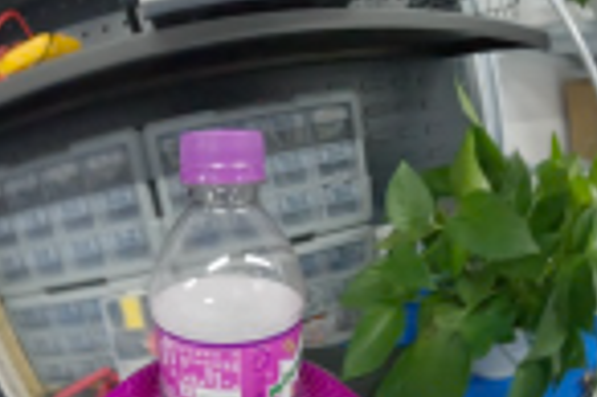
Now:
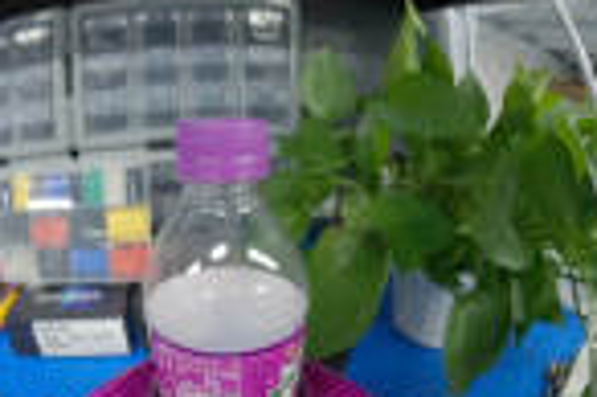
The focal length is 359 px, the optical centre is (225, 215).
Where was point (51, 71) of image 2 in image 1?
[135, 194]
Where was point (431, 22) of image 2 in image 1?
[460, 65]
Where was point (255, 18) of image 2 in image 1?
[321, 116]
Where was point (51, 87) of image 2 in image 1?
[139, 210]
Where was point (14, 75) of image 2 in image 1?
[96, 200]
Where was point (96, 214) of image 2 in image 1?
hidden
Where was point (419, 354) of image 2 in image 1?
[485, 387]
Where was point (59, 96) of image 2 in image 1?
[149, 217]
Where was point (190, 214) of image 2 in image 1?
moved
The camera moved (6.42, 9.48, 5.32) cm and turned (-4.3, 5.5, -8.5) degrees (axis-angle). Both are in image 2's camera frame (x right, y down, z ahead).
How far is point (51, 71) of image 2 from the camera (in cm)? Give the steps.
In image 1: (135, 194)
Lens distortion: too large to triangulate
Estimated depth ~ 36.4 cm
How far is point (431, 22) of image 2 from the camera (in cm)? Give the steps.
In image 1: (460, 65)
Lens distortion: too large to triangulate
Estimated depth ~ 56.3 cm
